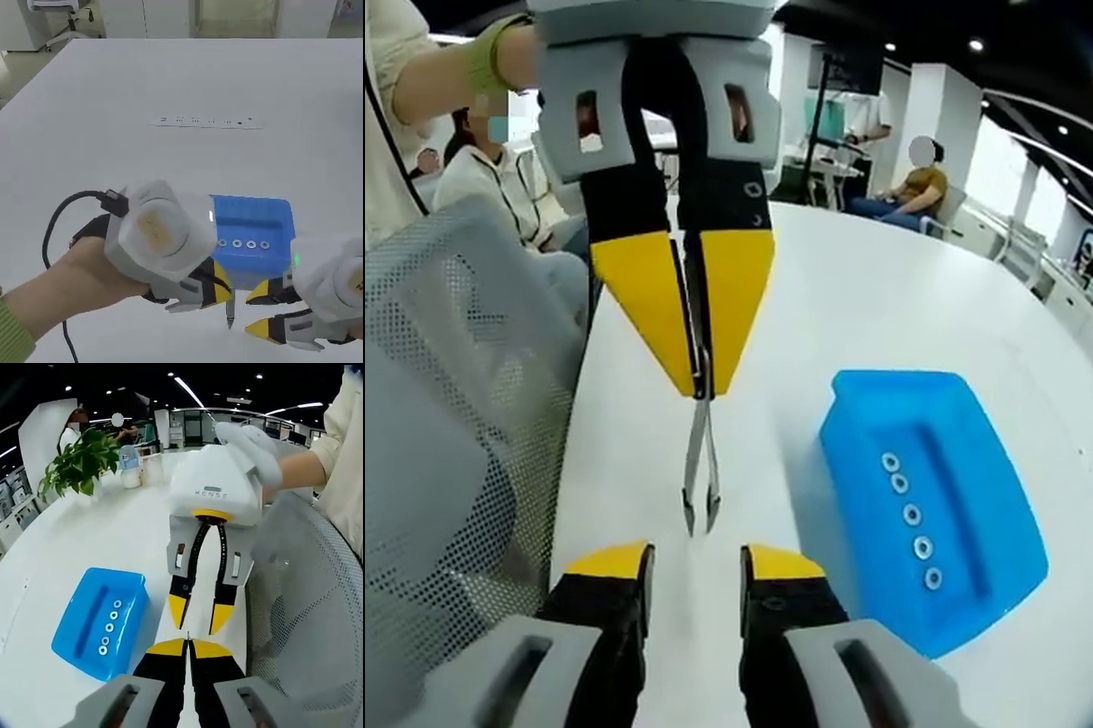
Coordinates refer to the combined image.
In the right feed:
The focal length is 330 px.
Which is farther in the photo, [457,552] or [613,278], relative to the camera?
[457,552]

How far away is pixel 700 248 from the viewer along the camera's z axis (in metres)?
0.085

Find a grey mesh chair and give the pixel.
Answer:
(374,437)

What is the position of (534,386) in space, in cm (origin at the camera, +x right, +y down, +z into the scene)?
(-13.5, 1.5, 20.3)

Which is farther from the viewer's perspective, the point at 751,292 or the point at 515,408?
the point at 515,408

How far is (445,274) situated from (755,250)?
19.2 cm

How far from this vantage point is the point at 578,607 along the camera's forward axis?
2.07 inches

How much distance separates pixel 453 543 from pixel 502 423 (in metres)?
0.084

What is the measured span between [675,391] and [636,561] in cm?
15.7

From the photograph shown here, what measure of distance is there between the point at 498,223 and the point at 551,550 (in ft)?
0.721

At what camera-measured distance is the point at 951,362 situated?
1.020 feet

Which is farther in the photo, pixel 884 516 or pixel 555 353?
pixel 555 353

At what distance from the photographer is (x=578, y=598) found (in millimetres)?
56

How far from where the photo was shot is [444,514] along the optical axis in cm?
11.7

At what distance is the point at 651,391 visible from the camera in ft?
0.745

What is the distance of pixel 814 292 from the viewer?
1.199 ft

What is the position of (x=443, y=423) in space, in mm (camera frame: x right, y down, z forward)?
(-164, 32, 137)

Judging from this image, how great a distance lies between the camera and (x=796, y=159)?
169.7cm
